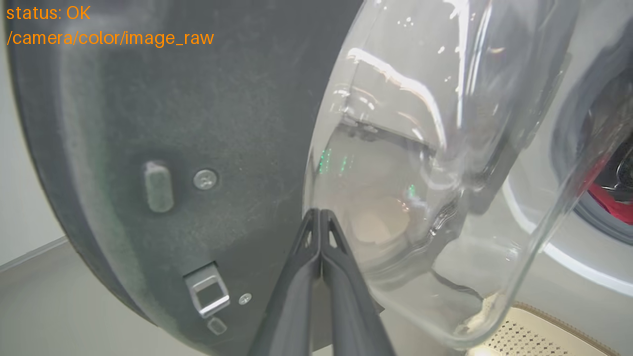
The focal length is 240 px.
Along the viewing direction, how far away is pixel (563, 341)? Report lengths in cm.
approximately 34.7 centimetres
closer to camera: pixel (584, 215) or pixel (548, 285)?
pixel (584, 215)
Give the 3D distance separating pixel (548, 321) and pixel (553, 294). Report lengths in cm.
approximately 6.0 centimetres
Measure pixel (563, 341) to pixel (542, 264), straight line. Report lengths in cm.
approximately 11.9 centimetres
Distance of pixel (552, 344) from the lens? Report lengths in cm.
approximately 35.8 centimetres
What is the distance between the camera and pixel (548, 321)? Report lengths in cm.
approximately 34.7 centimetres
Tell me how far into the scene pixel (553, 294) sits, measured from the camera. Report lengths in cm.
approximately 38.3 centimetres
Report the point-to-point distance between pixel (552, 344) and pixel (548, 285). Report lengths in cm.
approximately 9.1 centimetres
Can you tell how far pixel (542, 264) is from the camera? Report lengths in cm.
approximately 37.6 centimetres
